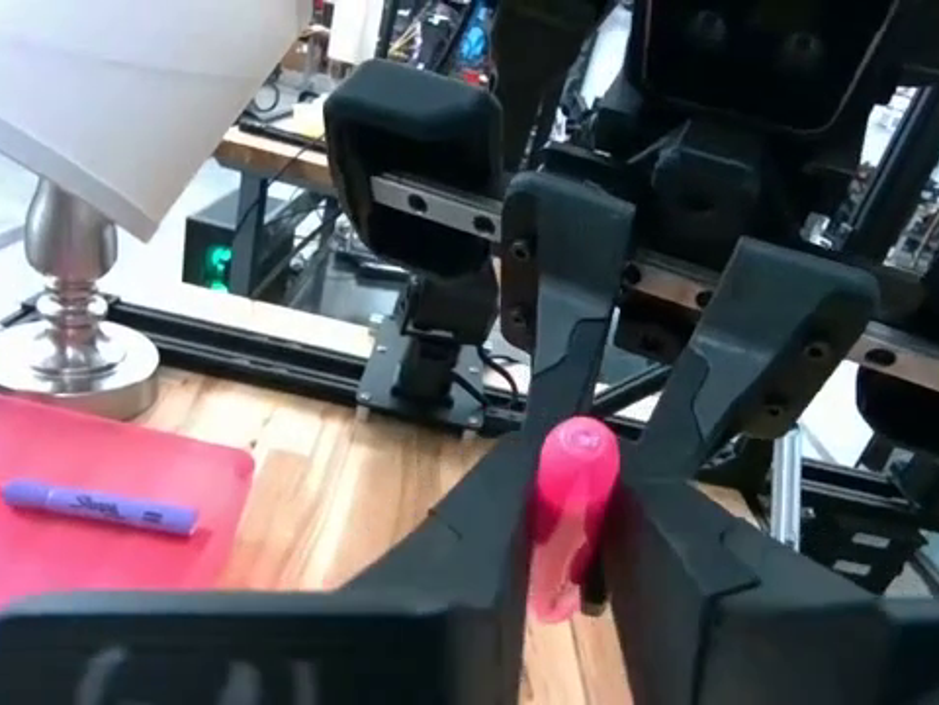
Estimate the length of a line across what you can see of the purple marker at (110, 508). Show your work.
Real size ≈ 12.0 cm
Endpoints: (1, 490), (193, 523)
Size in pixels = √((193 − 1)² + (523 − 490)²) = 195 px
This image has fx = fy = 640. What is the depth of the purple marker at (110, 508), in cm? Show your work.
Distance from the camera = focal length × real size / size in pixels = 640 × 12.0 / 195 = 39.4 cm
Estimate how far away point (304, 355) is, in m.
0.666
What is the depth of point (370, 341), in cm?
76.0
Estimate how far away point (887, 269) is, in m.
0.137
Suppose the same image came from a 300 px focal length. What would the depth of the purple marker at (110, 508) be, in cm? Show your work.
Distance from the camera = focal length × real size / size in pixels = 300 × 12.0 / 195 = 18.5 cm
